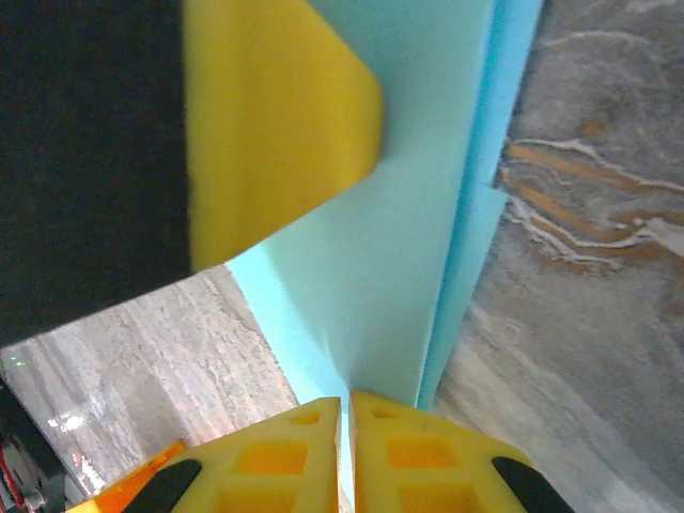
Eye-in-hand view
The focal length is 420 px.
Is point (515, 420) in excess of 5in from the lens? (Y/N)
N

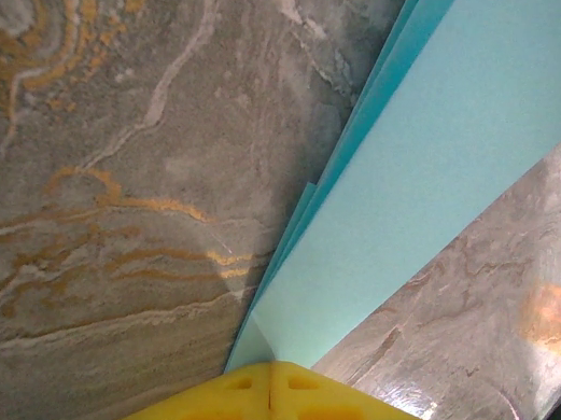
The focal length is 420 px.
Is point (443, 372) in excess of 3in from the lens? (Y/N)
Y

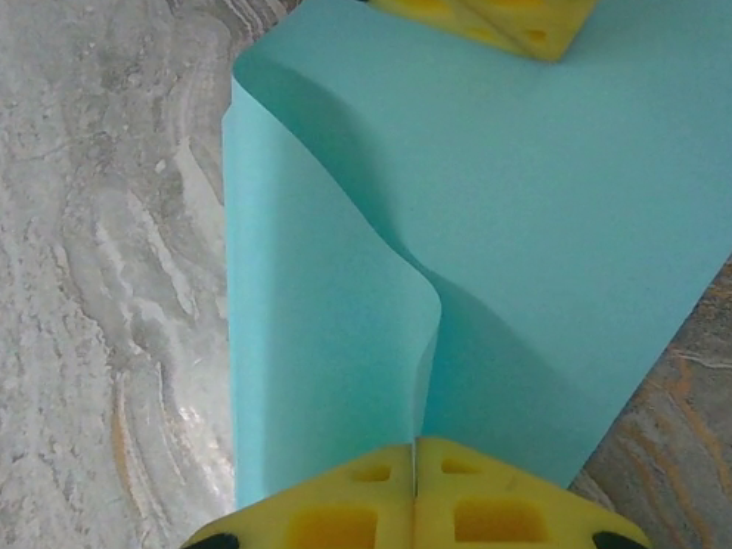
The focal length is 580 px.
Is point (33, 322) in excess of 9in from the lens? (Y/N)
N

